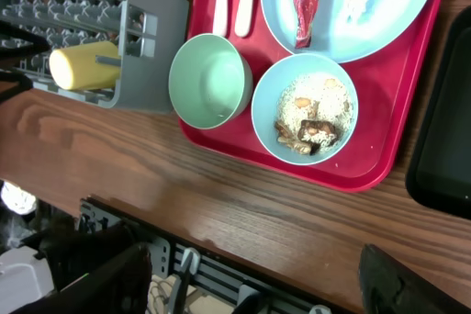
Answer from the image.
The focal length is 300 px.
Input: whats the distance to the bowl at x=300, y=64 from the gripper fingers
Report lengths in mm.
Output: 278 mm.
